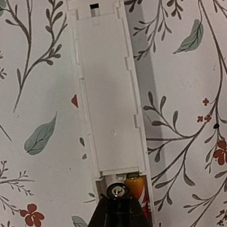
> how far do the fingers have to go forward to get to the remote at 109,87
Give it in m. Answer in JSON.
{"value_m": 0.026}
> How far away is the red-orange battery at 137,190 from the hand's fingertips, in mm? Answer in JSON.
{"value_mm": 12}
